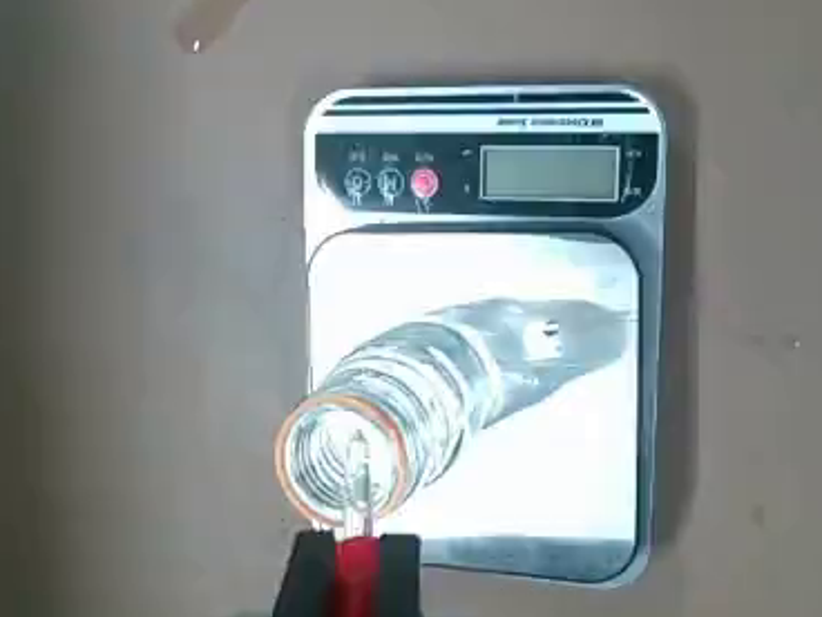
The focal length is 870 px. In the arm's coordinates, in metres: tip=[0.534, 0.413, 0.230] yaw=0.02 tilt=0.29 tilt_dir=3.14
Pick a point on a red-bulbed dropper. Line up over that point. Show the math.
Red-bulbed dropper: at (351, 615)
Where the gripper would land: (530, 358)
Gap right in the image ≈ 0.007 m (as if seen from straight overhead; perspective puts the point's pixel left of the landing spot)
Gap up in the image ≈ 0.005 m (as if seen from straight overhead; perspective puts the point's pixel below the landing spot)
Image right, in the arm's axes = (cos(yaw), sin(yaw)) = (cos(0.02), sin(0.02)) = (1.000, 0.020)
Image up, in the arm's axes = (-sin(yaw), cos(yaw)) = (-0.020, 1.000)
Move = gap right × image right + gap up × image up = 0.007 × (1.000, 0.020) + 0.005 × (-0.020, 1.000) = (0.007, 0.005) m
New position = tip + move = (0.534, 0.413) + (0.007, 0.005) = (0.541, 0.418) m
Length of the move = √(0.007² + 0.005²) = 0.009 m
Already lined up (within 0.02 m)? 0.009 < 0.02, so yes
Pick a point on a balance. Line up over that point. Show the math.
Balance: at (552, 171)
Where the gripper would land: (530, 358)
Gap right in the image ≈ 0.007 m
Gap up in the image ≈ 0.074 m
Image right, in the arm's axes = (cos(yaw), sin(yaw)) = (cos(0.02), sin(0.02)) = (1.000, 0.020)
Image up, in the arm's axes = (-sin(yaw), cos(yaw)) = (-0.020, 1.000)
Move = gap right × image right + gap up × image up = 0.007 × (1.000, 0.020) + 0.074 × (-0.020, 1.000) = (0.006, 0.074) m
New position = tip + move = (0.534, 0.413) + (0.006, 0.074) = (0.540, 0.487) m
Length of the move = √(0.006² + 0.074²) = 0.074 m
Already lined up (within 0.02 m)? 0.074 ≥ 0.02, so no
